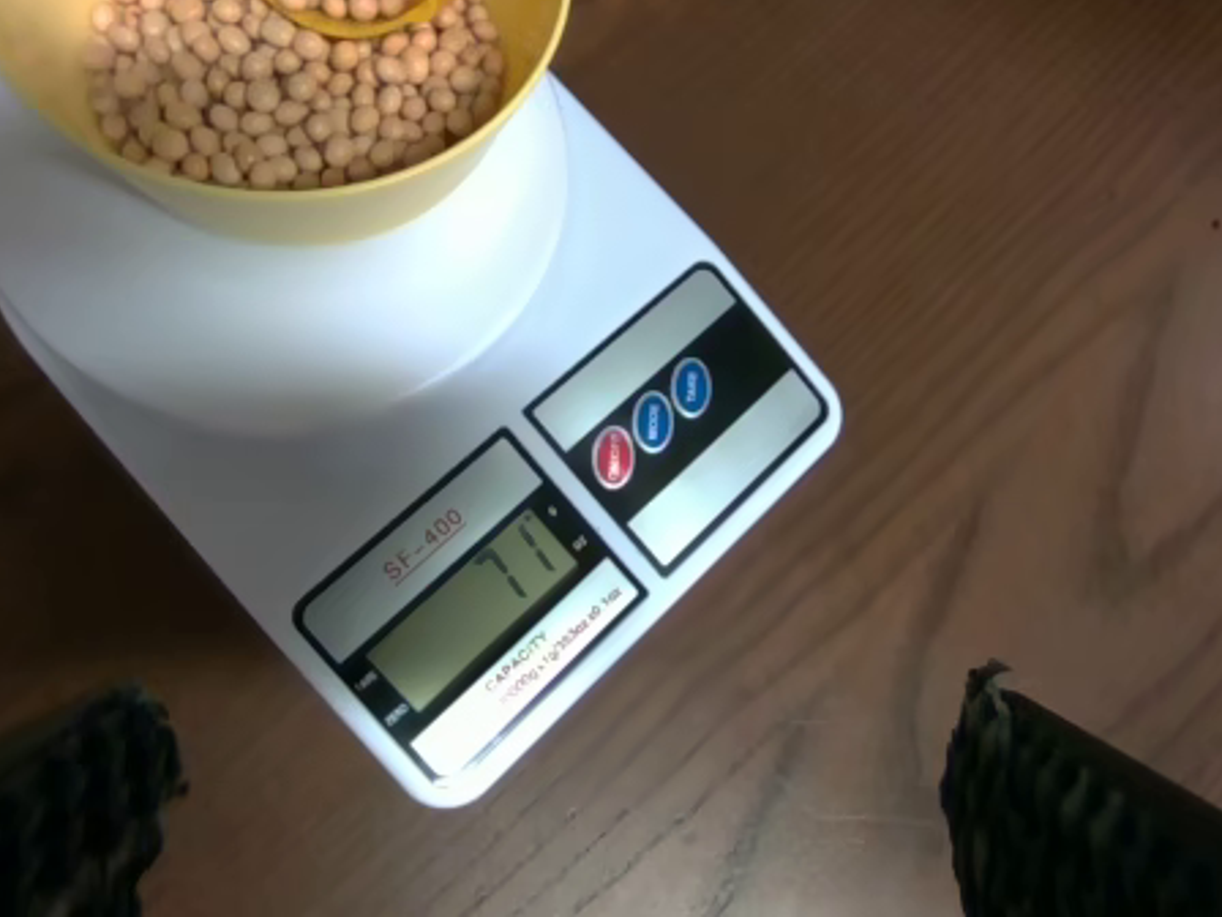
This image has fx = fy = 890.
Q: What's the 3D distance the white scale at pixel column 462, row 421 to the display at pixel column 522, row 563? (Unit: m)
A: 0.038
Q: open gripper how much for the display at pixel column 522, row 563? (Unit: m)
A: 0.018
Q: Please tell me the depth of the white scale at pixel column 462, row 421 as seen from the camera. (Unit: m)
A: 0.220
Q: Tell me the actual length of the display at pixel column 522, row 563. (Unit: m)
A: 0.052
Q: What's the depth to the display at pixel column 522, row 563? (Unit: m)
A: 0.217
